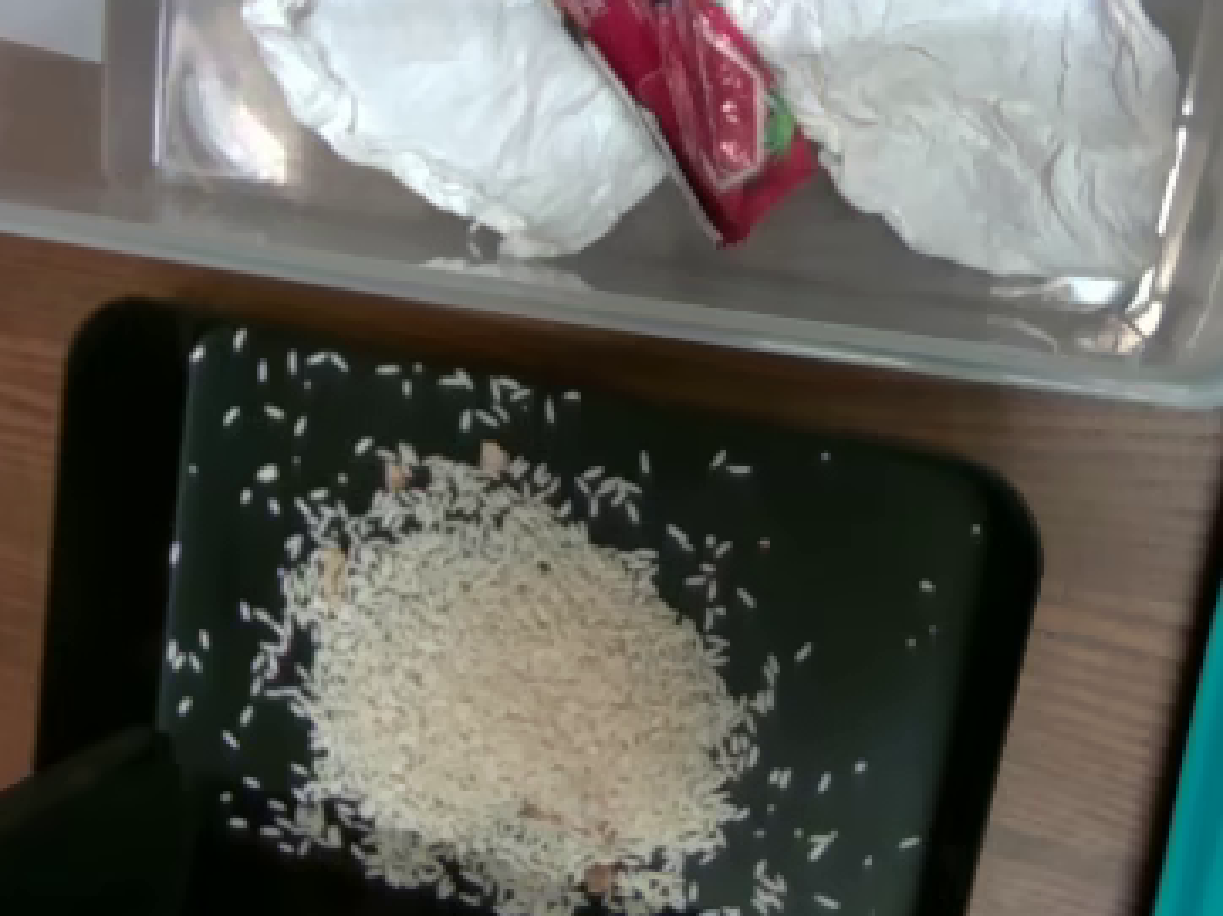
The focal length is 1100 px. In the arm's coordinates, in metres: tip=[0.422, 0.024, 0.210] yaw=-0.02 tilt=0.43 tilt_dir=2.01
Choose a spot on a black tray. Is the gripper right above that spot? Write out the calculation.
Black tray: at (876, 518)
Where the gripper would land: (868, 467)
Offset right in the picture ≈ 0.002 m
Offset up in the picture ≈ -0.014 m
Picture right, in the arm's axes = (cos(yaw), sin(yaw)) = (cos(-0.02), sin(-0.02)) = (1.000, -0.020)
Picture up, in the arm's axes = (-sin(yaw), cos(yaw)) = (0.020, 1.000)
Move = offset right · picture right + offset up · picture up = 0.002 · (1.000, -0.020) + (-0.014) · (0.020, 1.000) = (0.002, -0.014) m
New position = tip + move = (0.422, 0.024) + (0.002, -0.014) = (0.424, 0.010) m
Length of the move = √(0.002² + (-0.014)²) = 0.014 m
Lined up (within 0.02 m)? 0.014 < 0.02, so yes
